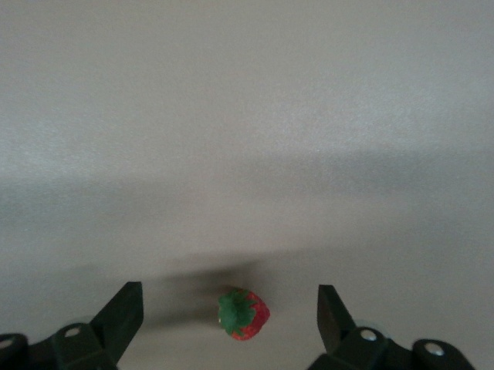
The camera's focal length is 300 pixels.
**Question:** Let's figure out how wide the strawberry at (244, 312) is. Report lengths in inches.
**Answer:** roughly 1.1 in

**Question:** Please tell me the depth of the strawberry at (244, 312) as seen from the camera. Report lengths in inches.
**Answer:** I'd say 7.2 in.

